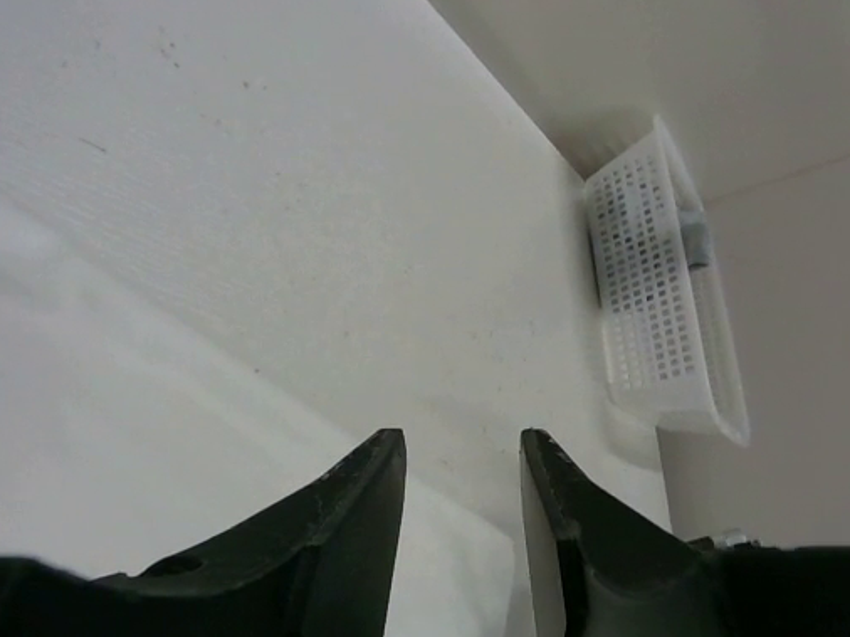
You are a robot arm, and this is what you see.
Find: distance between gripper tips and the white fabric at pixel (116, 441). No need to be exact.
approx. 14 cm

